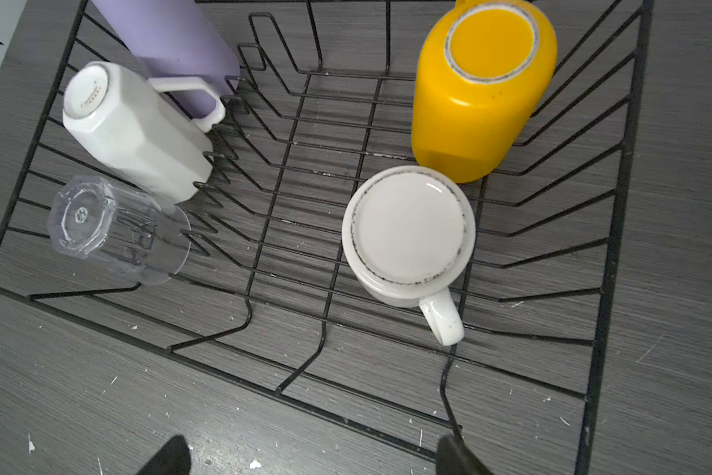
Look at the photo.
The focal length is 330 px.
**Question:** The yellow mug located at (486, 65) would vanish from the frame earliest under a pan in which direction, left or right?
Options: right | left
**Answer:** left

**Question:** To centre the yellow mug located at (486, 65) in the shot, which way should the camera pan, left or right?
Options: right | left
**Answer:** right

